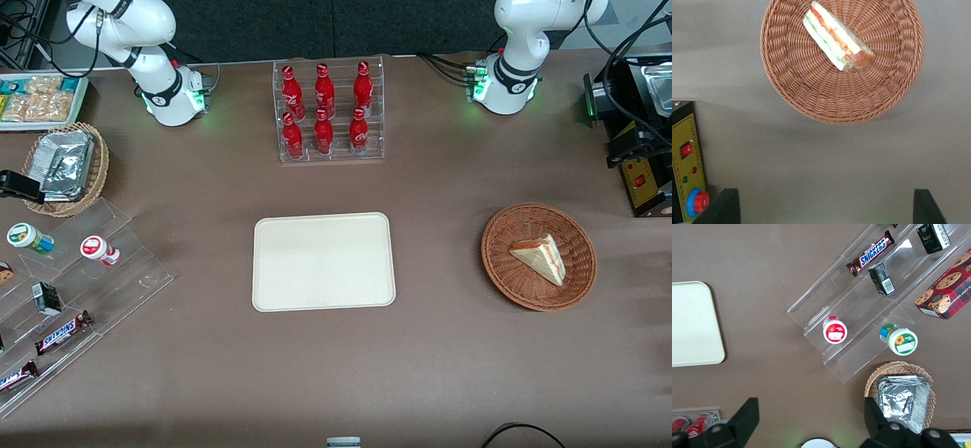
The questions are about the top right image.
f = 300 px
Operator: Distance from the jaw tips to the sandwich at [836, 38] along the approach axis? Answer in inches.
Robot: 13in
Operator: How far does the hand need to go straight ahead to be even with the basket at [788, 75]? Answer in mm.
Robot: 424mm
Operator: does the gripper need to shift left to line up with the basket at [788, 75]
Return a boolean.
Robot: True
